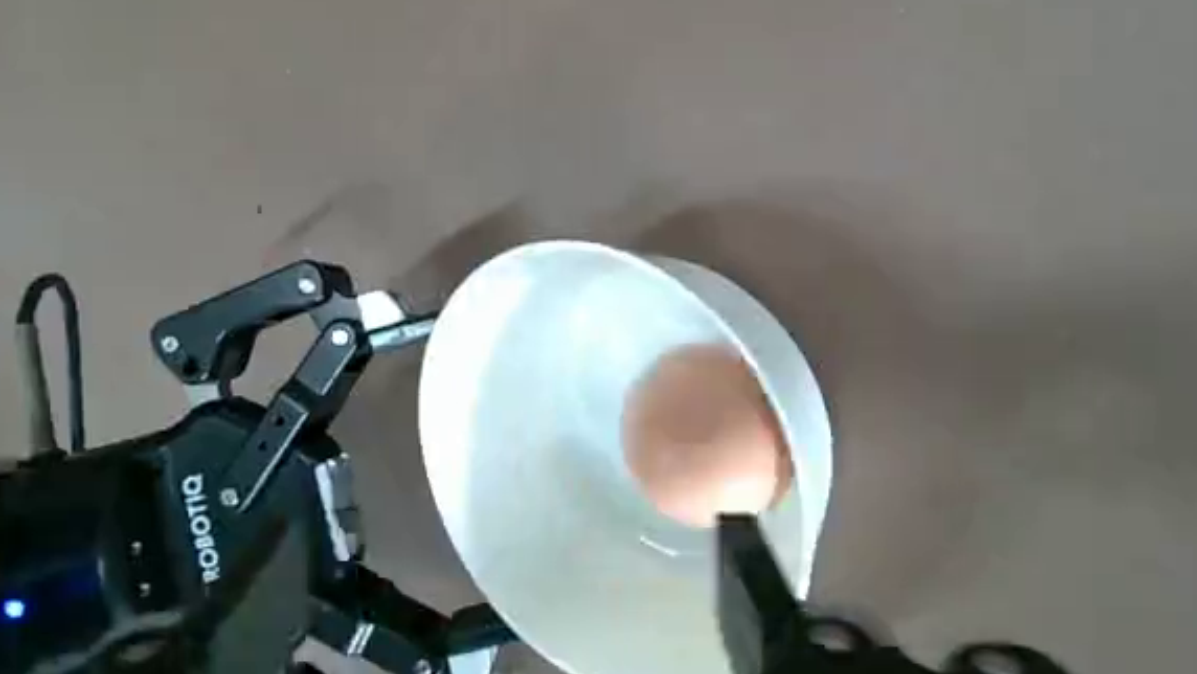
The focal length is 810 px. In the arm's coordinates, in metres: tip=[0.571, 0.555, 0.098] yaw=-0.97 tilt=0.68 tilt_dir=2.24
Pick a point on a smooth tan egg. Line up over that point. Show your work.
Smooth tan egg: at (704, 442)
Where the gripper would land: (698, 422)
Offset right in the image ≈ 0.003 m
Offset up in the image ≈ -0.004 m
Image right, in the arm's axes = (cos(yaw), sin(yaw)) = (cos(-0.97), sin(-0.97)) = (0.565, -0.825)
Image up, in the arm's axes = (-sin(yaw), cos(yaw)) = (0.825, 0.565)
Move = offset right × image right + offset up × image up = 0.003 × (0.565, -0.825) + (-0.004) × (0.825, 0.565) = (-0.002, -0.005) m
Target = tip + move = (0.571, 0.555) + (-0.002, -0.005) = (0.569, 0.550) m
Distance to move = √((-0.002)² + (-0.005)²) = 0.005 m
Already lined up (within 0.02 m)? 0.005 < 0.02, so yes
